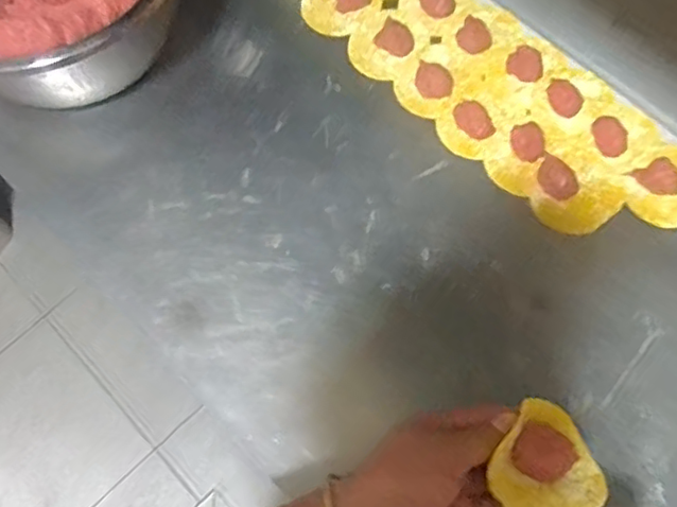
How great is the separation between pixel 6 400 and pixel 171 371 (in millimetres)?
956

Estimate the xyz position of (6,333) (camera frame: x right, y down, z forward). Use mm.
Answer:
(-708, 171, 1362)

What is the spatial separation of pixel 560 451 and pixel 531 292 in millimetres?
190

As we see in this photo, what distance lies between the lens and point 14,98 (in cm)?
57.4

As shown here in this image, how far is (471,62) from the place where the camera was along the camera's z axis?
0.661 m

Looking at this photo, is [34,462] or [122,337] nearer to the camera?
[122,337]

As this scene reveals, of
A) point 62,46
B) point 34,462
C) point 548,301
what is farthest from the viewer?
point 34,462

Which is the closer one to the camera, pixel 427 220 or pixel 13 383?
pixel 427 220

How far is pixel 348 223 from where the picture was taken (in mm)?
602

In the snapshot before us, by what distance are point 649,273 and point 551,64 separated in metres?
0.230

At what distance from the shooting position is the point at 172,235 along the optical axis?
1.934ft

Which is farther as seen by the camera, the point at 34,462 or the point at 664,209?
the point at 34,462

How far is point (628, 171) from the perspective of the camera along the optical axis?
0.618 m

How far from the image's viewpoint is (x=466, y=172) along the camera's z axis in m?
0.618

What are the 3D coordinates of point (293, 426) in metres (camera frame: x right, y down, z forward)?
(-0.039, 0.150, 0.557)

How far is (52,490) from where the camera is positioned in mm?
1259

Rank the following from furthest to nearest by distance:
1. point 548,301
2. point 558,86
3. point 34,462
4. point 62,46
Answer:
point 34,462 > point 558,86 > point 548,301 > point 62,46

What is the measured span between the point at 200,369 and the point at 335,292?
0.137 meters

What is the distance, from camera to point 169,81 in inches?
25.55

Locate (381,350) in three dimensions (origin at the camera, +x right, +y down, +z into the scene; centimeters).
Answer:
(3.8, 8.6, 57.3)

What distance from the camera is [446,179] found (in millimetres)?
616

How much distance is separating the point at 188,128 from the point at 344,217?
0.177 m

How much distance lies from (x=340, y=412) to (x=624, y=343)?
0.253 m
